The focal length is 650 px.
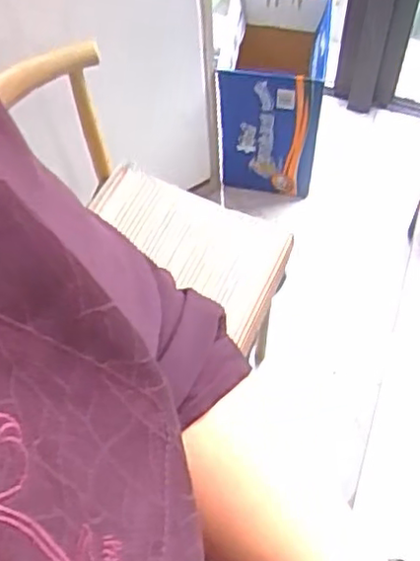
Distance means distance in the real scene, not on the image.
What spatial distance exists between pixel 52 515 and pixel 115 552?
2.2cm

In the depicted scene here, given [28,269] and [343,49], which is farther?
[343,49]

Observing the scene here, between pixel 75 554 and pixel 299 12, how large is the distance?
156.4 cm

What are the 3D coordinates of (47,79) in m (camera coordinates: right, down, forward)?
(-0.230, -0.285, 0.980)

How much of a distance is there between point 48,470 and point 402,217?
6.275 ft

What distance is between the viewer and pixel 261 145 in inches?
61.11

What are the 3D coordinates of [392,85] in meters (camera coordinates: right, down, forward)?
(0.513, -0.543, 1.844)

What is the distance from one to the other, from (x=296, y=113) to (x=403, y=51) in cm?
50.9

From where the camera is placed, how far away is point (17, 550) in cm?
14.5

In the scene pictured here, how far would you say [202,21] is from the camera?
146.9cm

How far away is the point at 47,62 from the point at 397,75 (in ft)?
3.887

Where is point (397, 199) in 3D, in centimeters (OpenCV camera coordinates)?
(56.5, -24.3, 195.1)

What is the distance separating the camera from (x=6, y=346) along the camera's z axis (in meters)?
0.165

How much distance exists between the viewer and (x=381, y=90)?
6.131 ft

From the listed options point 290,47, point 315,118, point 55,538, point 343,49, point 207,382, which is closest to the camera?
point 55,538

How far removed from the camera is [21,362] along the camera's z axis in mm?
167

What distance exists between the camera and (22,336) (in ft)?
0.550

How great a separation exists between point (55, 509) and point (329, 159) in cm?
190.8

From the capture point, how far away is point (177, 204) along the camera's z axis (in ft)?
3.881

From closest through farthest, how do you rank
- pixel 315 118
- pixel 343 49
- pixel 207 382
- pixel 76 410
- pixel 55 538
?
pixel 55 538 → pixel 76 410 → pixel 207 382 → pixel 315 118 → pixel 343 49

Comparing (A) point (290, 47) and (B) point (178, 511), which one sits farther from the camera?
(A) point (290, 47)

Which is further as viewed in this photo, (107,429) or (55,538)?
(107,429)

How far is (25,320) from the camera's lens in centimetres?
16.8
